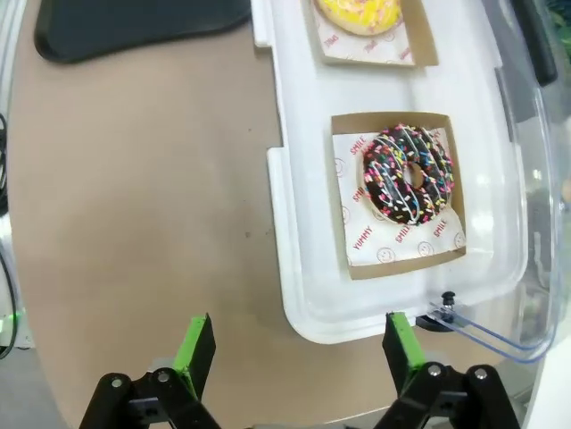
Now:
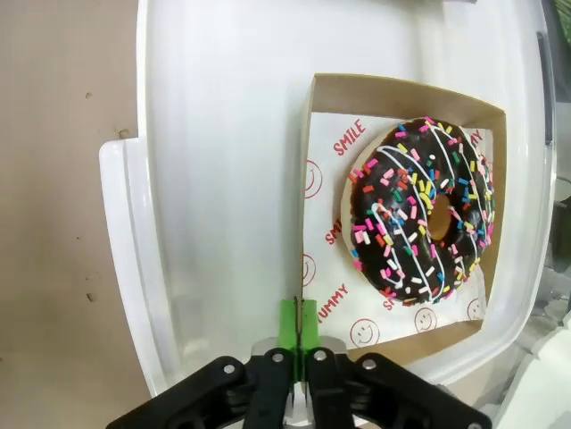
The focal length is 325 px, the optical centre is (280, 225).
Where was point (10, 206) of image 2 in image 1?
[204, 180]
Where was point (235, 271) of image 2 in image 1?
[329, 210]
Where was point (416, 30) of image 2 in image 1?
[409, 85]
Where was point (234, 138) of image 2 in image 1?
[326, 146]
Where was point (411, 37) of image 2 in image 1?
[408, 90]
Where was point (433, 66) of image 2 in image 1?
[421, 104]
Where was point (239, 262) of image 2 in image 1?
[331, 206]
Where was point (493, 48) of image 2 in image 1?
[461, 86]
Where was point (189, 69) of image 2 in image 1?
[303, 115]
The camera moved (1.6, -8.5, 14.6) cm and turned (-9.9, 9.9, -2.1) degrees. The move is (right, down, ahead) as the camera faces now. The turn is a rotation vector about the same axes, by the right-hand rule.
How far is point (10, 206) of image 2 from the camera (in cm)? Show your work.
Same point in image 1: (204, 180)
Lens distortion: too large to triangulate
Depth by eye ≈ 12.0 cm
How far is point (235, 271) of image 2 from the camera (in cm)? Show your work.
Same point in image 1: (329, 210)
Lens distortion: small
With the camera's turn undone = (329, 210) rotated by (9.9, -9.9, 2.1) degrees = (274, 154)
Parallax in y = 154 − 271 = -117 px
Pixels from centre = 154 − 225 = -71 px
Depth = (focal length × move down − pixels from centre × move ahead) / parallax = (325 × (-8.5) − (-71) × 14.6) / (-117) = (-2762.5 − (-1036.6)) / (-117) = -1725.9 / (-117) = 14.8 cm
